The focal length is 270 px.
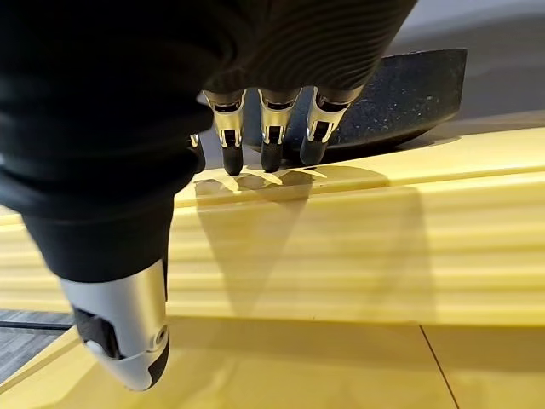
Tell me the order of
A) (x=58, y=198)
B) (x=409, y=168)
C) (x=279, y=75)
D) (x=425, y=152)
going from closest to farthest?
(x=58, y=198) → (x=279, y=75) → (x=409, y=168) → (x=425, y=152)

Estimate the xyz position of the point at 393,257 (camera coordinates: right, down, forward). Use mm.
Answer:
(56, 17, 112)

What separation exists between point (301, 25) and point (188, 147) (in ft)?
0.131

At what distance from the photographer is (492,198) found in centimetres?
9.5

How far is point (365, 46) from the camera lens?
7.3cm

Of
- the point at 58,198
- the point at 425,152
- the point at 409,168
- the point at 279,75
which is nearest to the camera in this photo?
the point at 58,198

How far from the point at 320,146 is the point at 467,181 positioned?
81 mm

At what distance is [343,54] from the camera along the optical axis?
0.076 meters

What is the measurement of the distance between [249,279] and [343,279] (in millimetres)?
45

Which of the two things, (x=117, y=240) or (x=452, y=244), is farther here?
(x=452, y=244)

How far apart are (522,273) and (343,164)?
8.8cm

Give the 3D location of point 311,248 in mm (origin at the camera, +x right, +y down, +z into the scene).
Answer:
(23, 14, 121)

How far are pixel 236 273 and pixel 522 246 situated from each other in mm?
115

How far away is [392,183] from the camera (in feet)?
0.354

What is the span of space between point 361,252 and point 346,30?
8.1 centimetres

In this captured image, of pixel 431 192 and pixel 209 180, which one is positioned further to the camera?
pixel 209 180

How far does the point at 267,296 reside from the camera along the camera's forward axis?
5.30 inches

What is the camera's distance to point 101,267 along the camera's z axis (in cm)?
6.3

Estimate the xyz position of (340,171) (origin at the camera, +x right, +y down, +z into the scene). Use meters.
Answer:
(0.039, -0.022, 0.130)

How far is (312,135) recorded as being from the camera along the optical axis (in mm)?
155

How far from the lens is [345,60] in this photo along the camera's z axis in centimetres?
7.8

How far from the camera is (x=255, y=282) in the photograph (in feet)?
0.441

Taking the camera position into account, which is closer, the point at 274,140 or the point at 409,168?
the point at 409,168
